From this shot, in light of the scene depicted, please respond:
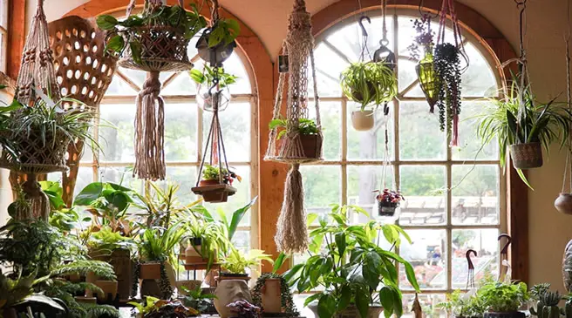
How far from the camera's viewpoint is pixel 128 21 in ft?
10.5

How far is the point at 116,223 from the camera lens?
405cm

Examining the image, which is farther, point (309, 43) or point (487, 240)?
point (487, 240)

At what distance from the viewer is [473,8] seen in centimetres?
478

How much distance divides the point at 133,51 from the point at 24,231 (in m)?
0.81

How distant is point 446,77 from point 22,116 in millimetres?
2018

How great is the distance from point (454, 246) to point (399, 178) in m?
0.52

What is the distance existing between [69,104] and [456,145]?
208cm

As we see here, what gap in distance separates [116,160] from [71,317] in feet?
6.30

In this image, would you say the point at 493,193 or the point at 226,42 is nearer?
the point at 226,42

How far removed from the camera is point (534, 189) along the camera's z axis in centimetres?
466

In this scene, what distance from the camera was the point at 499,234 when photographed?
4738 millimetres

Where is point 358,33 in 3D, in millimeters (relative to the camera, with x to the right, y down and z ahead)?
(435, -750, 4773)

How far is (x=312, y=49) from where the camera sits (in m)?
3.64

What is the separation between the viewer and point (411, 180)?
4.71m

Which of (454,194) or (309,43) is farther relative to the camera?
(454,194)

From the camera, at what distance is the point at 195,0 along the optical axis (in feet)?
15.6

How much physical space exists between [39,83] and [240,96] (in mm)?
1448

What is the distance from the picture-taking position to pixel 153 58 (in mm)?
3145

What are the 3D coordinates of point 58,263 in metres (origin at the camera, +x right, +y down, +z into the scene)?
(-0.87, 0.40, 3.05)

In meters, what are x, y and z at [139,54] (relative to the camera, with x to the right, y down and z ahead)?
(-0.58, -0.41, 3.15)
